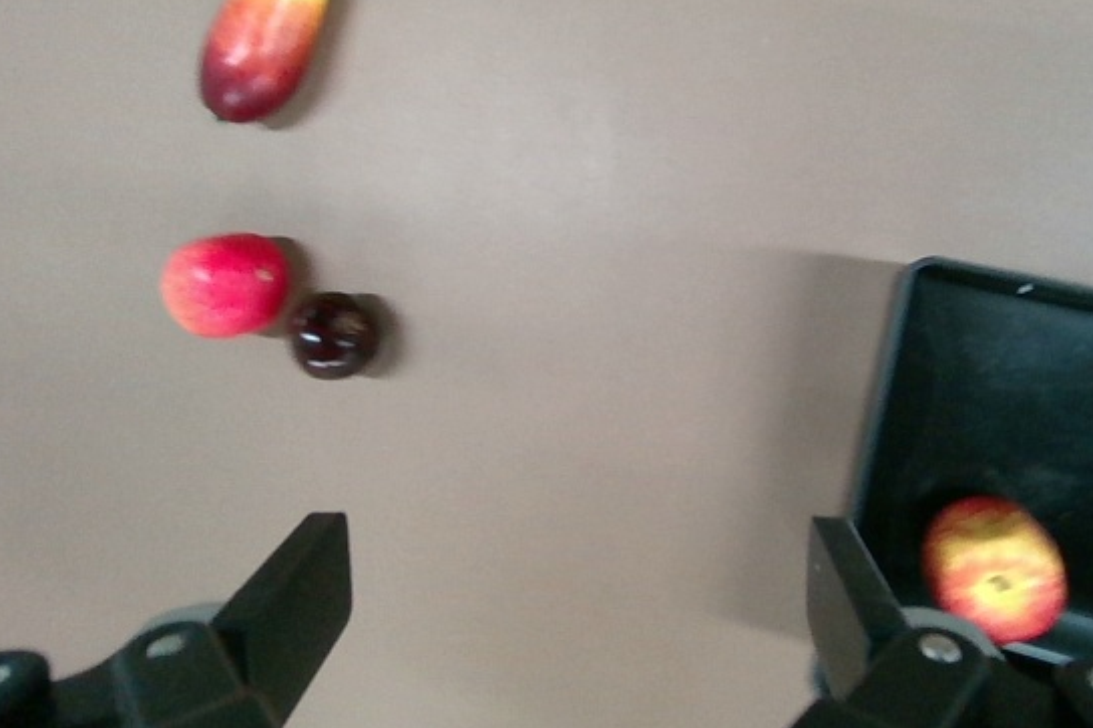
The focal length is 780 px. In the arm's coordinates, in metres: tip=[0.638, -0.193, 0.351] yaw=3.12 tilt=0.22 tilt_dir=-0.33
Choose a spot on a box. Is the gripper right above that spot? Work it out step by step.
Box: at (1023, 375)
Spot straight below the gripper: (727, 344)
Error right in the image ≈ 0.178 m
Error up in the image ≈ -0.018 m
Image right, in the arm's axes = (cos(yaw), sin(yaw)) = (cos(3.12), sin(3.12)) = (-1.000, 0.022)
Image up, in the arm's axes = (-sin(yaw), cos(yaw)) = (-0.022, -1.000)
Move = error right × image right + error up × image up = 0.178 × (-1.000, 0.022) + (-0.018) × (-0.022, -1.000) = (-0.178, 0.022) m
Goal = tip + move = (0.638, -0.193) + (-0.178, 0.022) = (0.460, -0.171) m
Distance to move = √((-0.178)² + 0.022²) = 0.179 m
Lined up (within 0.02 m)? 0.179 ≥ 0.02, so no
